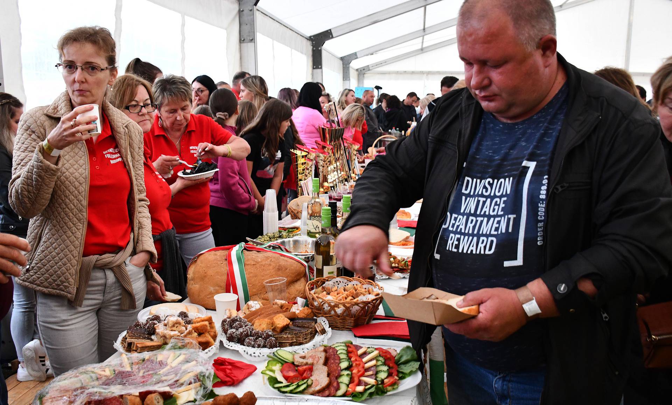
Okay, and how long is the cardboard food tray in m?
0.20m

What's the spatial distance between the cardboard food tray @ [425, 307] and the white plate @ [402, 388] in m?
0.31m

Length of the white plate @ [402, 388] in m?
0.39m

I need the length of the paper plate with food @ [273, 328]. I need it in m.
0.31m

